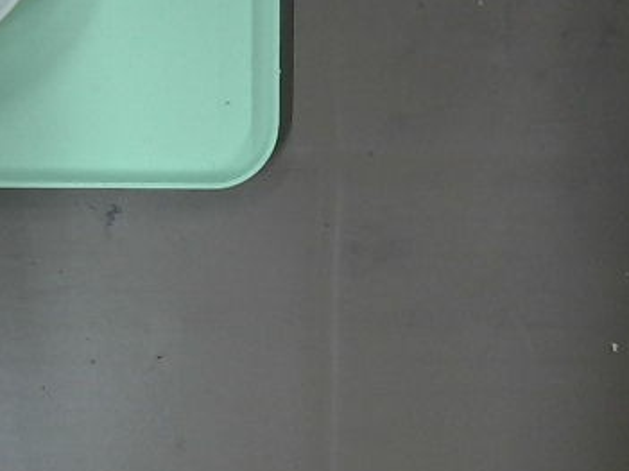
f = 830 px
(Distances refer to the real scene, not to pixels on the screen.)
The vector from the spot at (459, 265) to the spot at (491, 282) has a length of 2.0 centimeters.
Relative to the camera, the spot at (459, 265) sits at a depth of 45.7 centimeters.
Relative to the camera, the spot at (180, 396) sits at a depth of 45.5 centimeters.
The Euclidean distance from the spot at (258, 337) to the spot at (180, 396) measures 5.5 centimeters.
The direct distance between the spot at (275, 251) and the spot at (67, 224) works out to 11.3 centimeters.
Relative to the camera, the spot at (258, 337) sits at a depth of 45.4 centimeters.
